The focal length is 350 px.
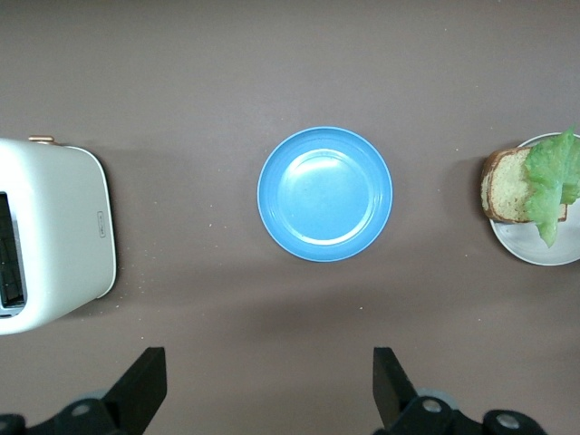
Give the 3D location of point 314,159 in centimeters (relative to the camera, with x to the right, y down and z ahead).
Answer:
(3.3, -9.3, 52.3)

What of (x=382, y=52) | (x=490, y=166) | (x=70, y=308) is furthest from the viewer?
(x=382, y=52)

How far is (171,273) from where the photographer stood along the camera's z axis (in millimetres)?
551

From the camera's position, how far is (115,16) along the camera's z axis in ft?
1.680

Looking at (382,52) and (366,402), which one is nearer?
(382,52)

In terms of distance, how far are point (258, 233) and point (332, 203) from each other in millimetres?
122

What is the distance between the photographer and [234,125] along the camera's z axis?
52.9 cm

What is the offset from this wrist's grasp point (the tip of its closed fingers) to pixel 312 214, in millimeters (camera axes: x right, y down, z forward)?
(39, -73, 368)

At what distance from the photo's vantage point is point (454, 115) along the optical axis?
0.529 m

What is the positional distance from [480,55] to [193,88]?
432 mm

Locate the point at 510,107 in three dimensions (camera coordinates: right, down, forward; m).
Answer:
(0.330, -0.173, 0.528)

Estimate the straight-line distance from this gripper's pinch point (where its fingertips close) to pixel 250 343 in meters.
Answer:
0.425

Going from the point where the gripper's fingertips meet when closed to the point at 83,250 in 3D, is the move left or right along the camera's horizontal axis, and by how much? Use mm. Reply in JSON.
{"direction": "left", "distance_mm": 262}

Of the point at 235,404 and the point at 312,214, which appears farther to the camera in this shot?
the point at 235,404

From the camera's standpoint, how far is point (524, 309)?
0.559m

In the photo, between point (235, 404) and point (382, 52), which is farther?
point (235, 404)

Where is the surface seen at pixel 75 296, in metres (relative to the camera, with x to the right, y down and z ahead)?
(-0.275, 0.096, 0.441)

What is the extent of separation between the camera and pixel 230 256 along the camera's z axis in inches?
21.62

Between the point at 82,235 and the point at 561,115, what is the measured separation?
71.0 centimetres

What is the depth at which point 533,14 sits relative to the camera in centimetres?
51.4

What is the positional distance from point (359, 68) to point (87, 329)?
0.590m

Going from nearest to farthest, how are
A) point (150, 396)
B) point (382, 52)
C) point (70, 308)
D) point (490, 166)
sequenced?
point (150, 396) → point (70, 308) → point (490, 166) → point (382, 52)

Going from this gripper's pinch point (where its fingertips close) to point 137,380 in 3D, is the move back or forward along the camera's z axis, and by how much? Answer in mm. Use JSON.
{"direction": "back", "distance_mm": 42}

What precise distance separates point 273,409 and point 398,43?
606 mm

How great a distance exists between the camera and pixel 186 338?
1.845 feet

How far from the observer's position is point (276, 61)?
520 millimetres

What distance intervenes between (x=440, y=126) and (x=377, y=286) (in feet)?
0.869
